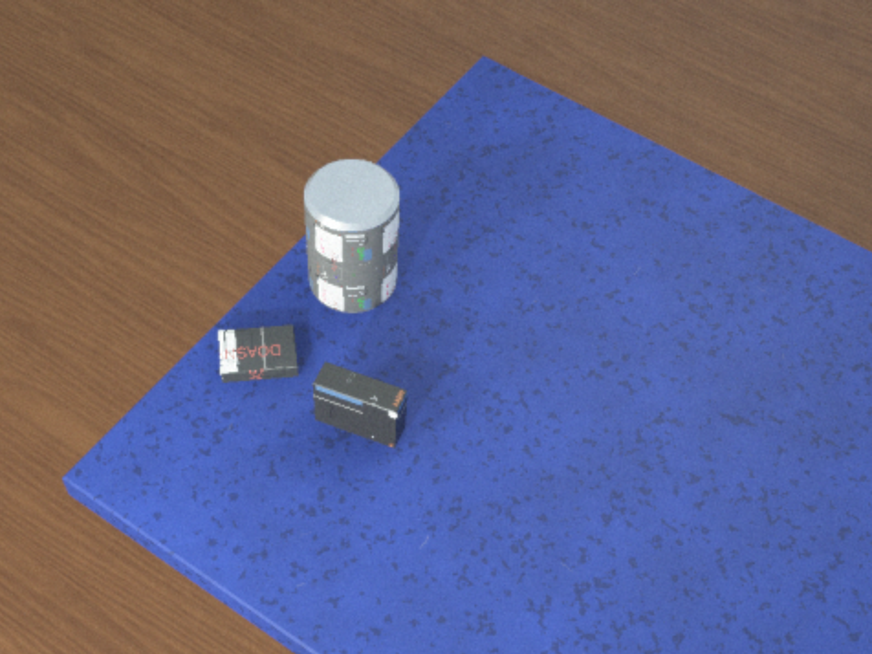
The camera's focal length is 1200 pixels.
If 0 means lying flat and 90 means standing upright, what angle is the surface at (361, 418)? around 90°
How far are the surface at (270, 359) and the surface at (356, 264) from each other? around 4.0 inches
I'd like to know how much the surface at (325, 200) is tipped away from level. around 1°
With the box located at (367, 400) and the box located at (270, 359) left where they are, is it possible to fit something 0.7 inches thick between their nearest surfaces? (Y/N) Y
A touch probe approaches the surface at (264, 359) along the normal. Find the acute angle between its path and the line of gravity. around 1°
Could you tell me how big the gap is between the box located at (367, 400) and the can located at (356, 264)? around 3.3 inches
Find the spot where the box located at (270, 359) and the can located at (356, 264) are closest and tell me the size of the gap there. around 1.4 inches
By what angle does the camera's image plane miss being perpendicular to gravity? around 36°
